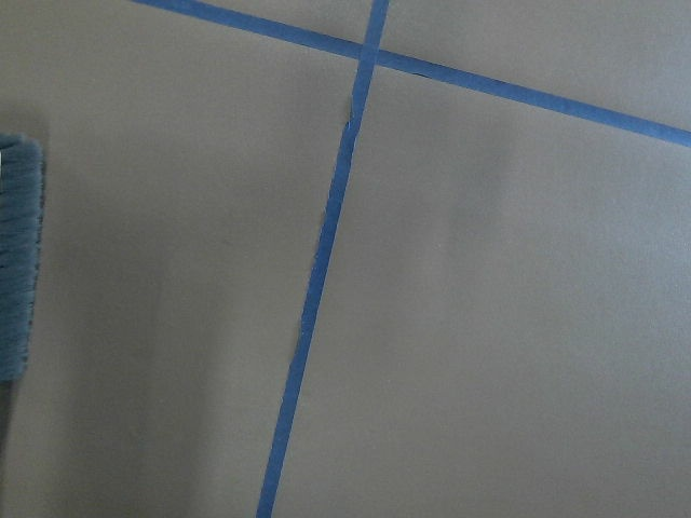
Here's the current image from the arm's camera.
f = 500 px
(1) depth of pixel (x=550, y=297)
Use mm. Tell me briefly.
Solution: Roughly 340 mm.
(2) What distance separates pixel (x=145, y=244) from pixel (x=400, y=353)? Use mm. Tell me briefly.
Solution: Straight line: 179 mm.
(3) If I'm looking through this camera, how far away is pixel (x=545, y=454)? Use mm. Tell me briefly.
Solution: About 345 mm from the camera.
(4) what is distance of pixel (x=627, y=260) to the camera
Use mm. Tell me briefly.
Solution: About 343 mm from the camera.
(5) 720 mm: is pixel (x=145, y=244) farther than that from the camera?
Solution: no
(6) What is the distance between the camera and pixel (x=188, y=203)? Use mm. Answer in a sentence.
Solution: Pixel (x=188, y=203) sits about 317 mm away.
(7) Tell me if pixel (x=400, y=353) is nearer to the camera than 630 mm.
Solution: yes
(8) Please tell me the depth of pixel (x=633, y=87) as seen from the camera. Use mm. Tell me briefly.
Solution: Roughly 336 mm.
